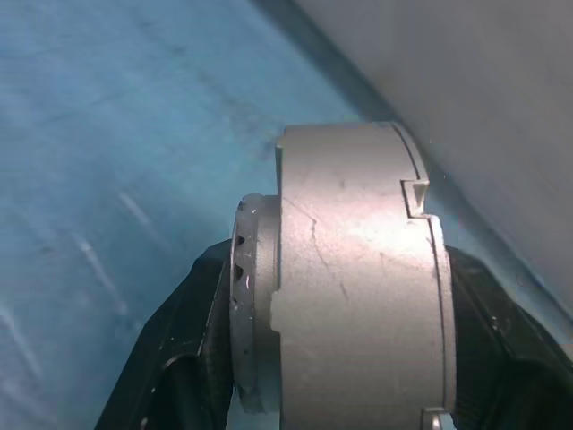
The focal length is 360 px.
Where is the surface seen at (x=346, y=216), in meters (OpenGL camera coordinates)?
(0.011, 0.000, -0.068)

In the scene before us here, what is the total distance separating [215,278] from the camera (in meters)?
0.073

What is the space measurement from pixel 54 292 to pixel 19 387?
32 mm

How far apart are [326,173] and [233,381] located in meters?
0.049

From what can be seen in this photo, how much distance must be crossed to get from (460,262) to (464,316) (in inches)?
0.51

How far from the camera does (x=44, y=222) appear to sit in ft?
0.456

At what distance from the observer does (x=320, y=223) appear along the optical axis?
2.64 inches

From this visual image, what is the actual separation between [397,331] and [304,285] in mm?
18

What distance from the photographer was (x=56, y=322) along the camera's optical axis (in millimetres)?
121

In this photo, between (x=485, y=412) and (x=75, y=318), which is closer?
(x=485, y=412)

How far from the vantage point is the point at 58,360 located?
115 mm

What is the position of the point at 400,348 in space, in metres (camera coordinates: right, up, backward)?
(0.019, -0.023, -0.061)

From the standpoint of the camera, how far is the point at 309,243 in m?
0.065

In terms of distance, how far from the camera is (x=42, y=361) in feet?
0.370

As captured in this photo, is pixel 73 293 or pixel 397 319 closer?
pixel 397 319

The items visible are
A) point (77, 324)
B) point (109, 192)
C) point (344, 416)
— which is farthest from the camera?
point (109, 192)

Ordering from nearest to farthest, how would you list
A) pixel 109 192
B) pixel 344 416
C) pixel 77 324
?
pixel 344 416
pixel 77 324
pixel 109 192

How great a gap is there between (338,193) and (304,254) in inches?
0.59

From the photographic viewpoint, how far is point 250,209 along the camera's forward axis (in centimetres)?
8.5

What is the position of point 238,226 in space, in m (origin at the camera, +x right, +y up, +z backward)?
(-0.011, -0.002, -0.081)

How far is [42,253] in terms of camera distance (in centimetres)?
13.2

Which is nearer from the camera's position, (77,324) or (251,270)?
(251,270)
